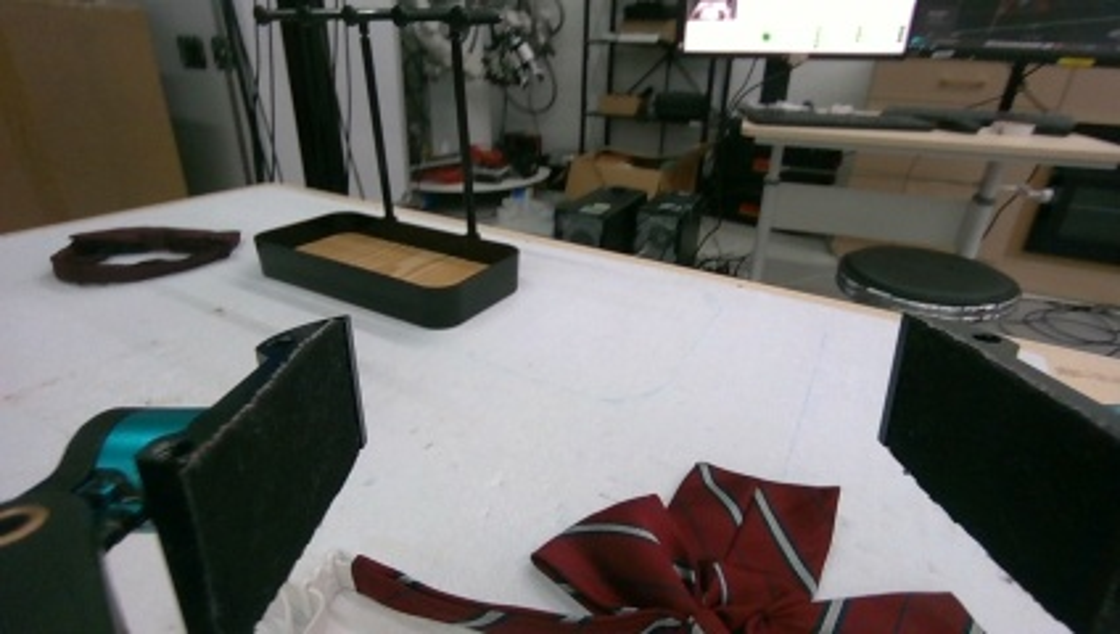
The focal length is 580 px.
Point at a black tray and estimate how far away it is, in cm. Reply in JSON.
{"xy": [405, 283], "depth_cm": 36.8}
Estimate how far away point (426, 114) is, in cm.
292.1
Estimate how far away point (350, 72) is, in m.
1.468
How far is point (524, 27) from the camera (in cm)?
294.3
